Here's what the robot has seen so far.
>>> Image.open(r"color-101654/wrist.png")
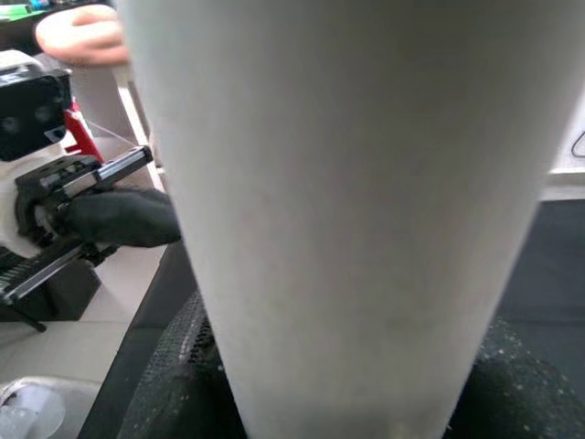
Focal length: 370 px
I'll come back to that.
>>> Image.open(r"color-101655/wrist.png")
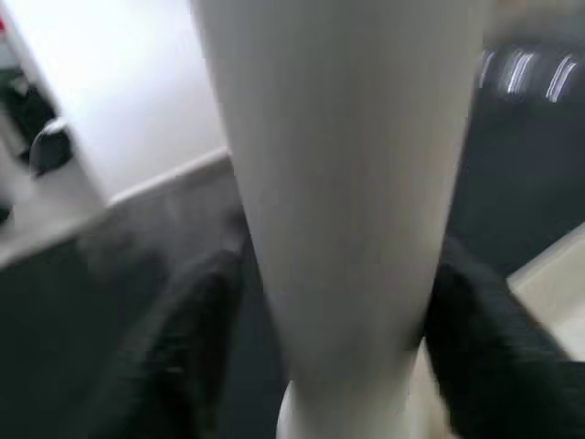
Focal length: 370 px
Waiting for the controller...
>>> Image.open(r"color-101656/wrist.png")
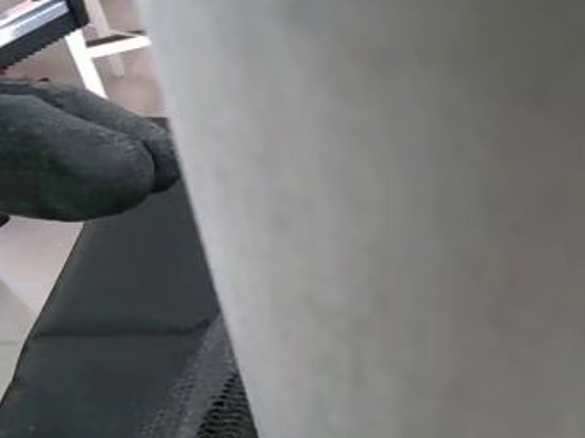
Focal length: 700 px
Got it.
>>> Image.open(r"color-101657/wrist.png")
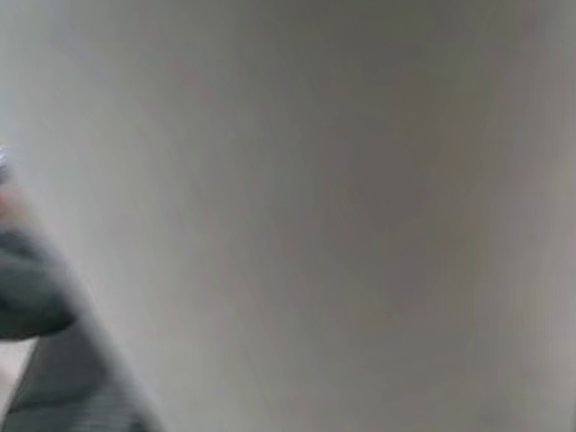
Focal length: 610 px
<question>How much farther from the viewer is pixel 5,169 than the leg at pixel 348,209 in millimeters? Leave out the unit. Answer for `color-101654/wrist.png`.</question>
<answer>145</answer>
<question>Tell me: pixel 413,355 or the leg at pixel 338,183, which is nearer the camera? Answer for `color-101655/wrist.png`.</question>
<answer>leg at pixel 338,183</answer>
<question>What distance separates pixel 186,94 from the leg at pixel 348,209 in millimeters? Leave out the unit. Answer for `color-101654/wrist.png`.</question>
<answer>25</answer>
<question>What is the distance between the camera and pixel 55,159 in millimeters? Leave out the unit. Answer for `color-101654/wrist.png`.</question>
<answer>204</answer>
